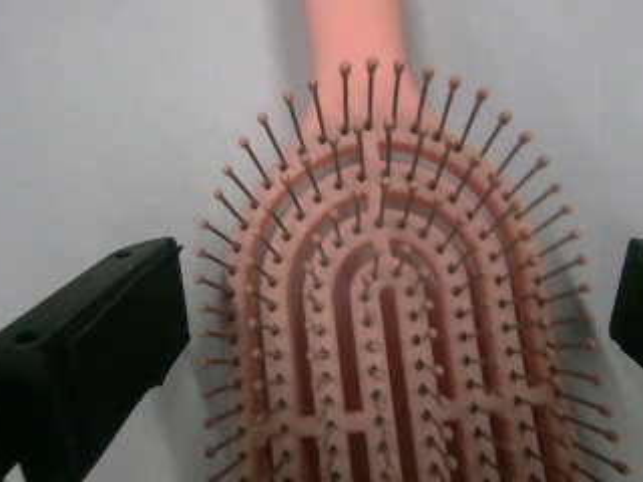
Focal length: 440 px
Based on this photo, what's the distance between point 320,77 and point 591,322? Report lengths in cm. Approx. 8.5cm.
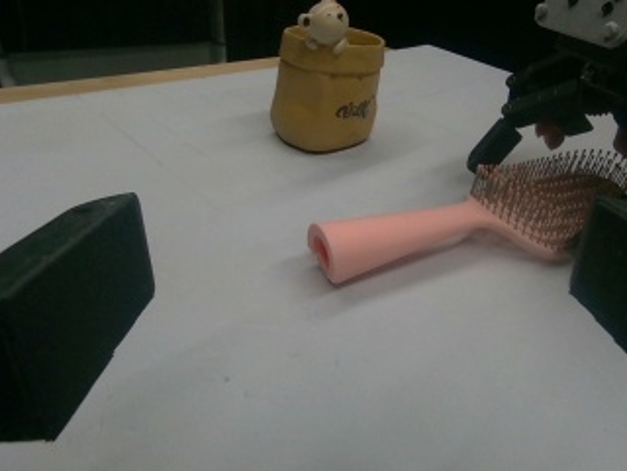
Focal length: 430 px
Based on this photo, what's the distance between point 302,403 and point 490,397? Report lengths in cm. Approx. 7.4cm.
